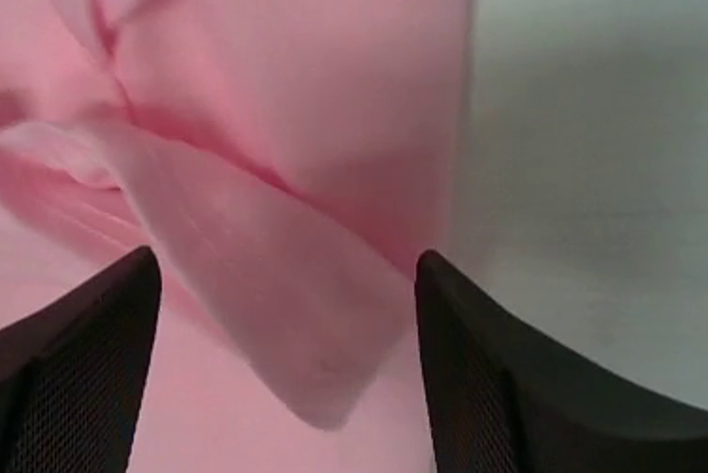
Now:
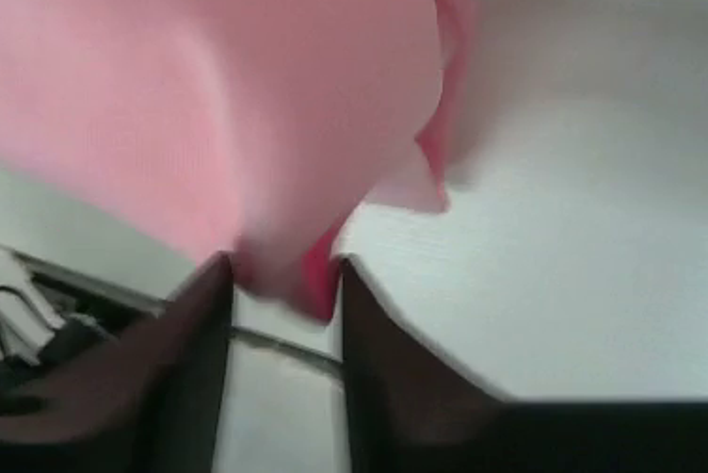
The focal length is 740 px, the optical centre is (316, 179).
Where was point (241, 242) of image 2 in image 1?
moved
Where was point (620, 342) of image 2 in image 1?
out of view
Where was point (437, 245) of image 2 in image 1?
out of view
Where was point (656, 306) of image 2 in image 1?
out of view
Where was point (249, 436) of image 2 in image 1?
out of view
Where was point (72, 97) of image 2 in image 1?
out of view
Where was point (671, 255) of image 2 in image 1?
out of view
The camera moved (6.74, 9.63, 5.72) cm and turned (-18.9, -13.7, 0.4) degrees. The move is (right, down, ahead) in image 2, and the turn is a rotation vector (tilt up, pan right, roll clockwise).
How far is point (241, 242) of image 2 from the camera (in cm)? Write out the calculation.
In image 1: it moved, so can't triangulate
Estimated depth ≈ 14.7 cm
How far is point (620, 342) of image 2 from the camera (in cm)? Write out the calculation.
In image 1: out of view, so can't triangulate
Estimated depth ≈ 29.1 cm
